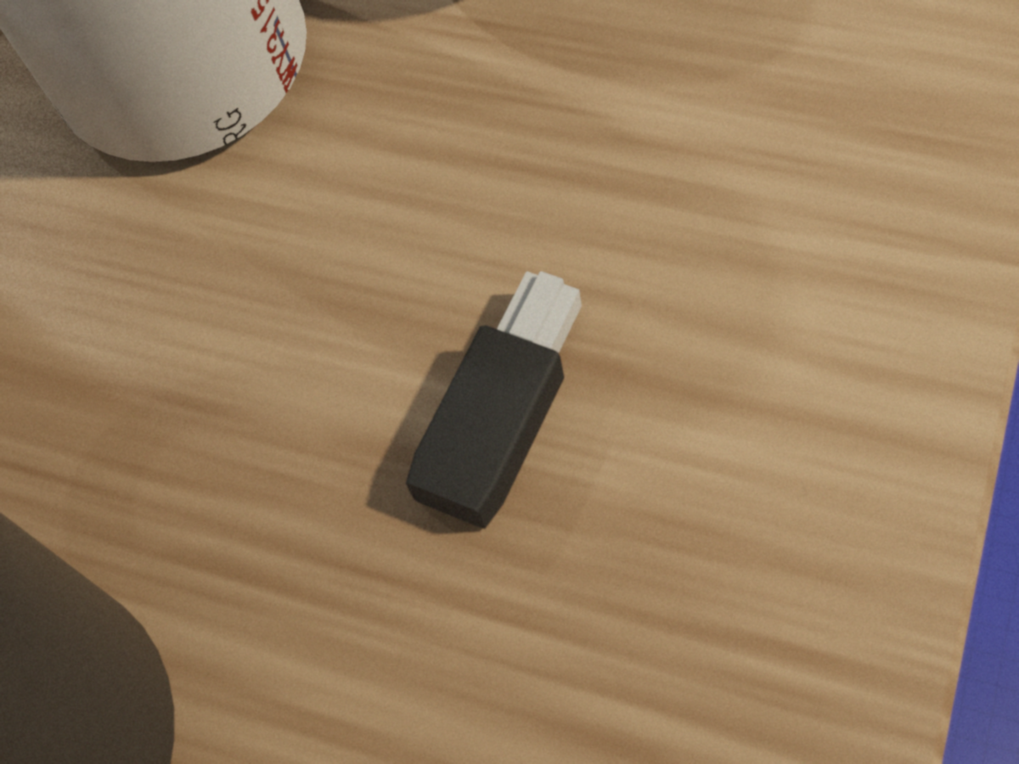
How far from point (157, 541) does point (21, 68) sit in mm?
128

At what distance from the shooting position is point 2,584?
0.646 feet

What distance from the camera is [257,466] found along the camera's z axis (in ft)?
0.917

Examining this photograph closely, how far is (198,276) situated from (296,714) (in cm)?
9.8

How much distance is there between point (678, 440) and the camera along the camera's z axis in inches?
10.68

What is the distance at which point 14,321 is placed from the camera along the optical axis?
301 mm

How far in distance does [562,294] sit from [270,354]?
0.063m

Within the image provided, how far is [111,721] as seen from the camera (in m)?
0.230

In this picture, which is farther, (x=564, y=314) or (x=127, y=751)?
(x=564, y=314)

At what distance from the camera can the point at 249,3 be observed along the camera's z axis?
0.284 m

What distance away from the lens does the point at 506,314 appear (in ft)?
0.909

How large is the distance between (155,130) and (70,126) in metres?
0.027

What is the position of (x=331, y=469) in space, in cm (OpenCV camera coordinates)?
(-3.5, 1.7, 27.7)

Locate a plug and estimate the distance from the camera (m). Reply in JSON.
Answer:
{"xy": [495, 405], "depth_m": 0.266}

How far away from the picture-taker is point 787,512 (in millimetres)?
263

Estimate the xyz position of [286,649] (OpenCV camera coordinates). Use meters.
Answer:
(-0.042, 0.050, 0.263)

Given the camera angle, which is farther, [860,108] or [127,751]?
[860,108]

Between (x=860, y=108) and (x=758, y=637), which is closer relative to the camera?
(x=758, y=637)
